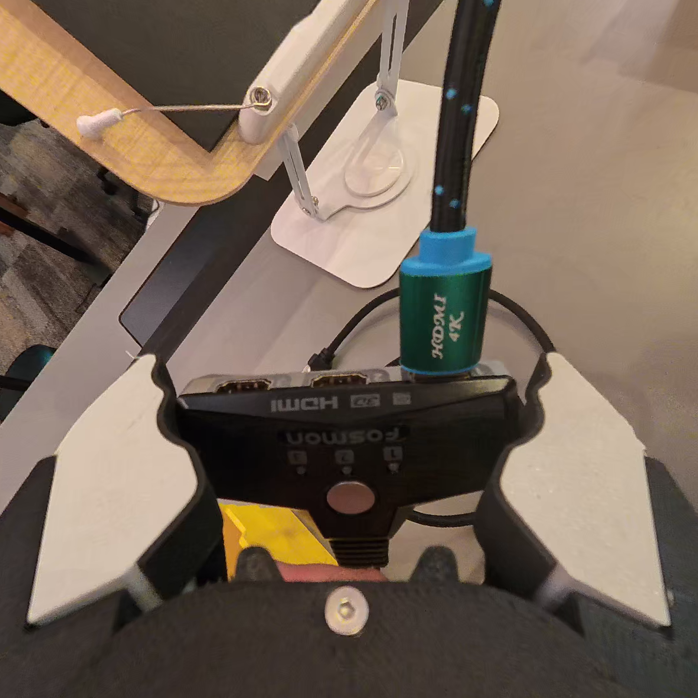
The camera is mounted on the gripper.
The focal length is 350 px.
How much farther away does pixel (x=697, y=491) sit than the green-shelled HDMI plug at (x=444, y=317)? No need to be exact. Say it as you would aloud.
one hundred thirty-six millimetres
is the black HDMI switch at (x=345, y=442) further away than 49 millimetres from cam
yes
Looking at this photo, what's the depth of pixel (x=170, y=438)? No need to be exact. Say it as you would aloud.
eighty-one millimetres
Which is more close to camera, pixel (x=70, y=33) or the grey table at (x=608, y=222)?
pixel (x=70, y=33)
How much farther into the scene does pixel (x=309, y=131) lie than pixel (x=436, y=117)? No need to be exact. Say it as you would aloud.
sixty-five millimetres
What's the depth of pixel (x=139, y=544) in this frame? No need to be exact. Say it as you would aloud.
fifty-nine millimetres
